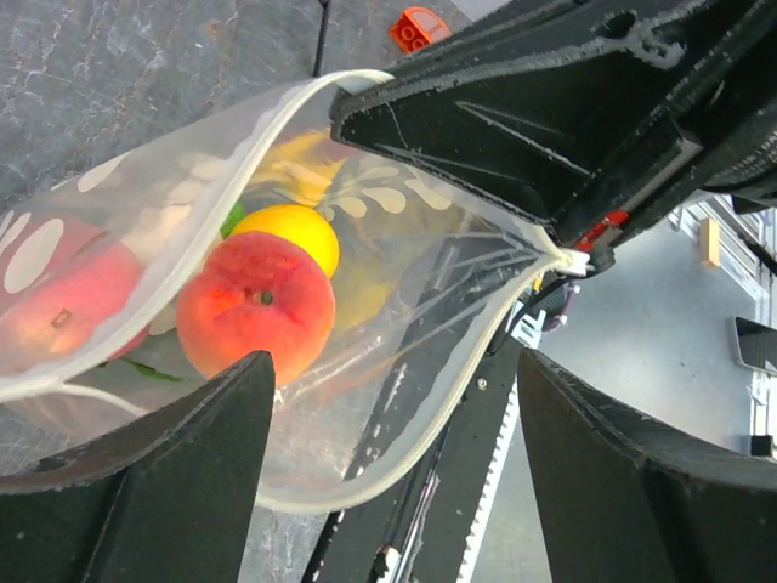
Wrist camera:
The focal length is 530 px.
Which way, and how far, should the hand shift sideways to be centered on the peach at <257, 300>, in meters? left: 0.065 m
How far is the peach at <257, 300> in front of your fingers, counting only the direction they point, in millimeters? 74 mm
